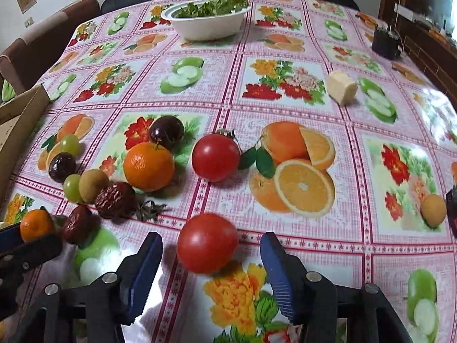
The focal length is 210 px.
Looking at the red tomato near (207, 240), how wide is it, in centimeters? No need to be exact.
3 centimeters.
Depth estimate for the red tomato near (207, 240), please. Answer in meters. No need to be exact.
0.10 meters.
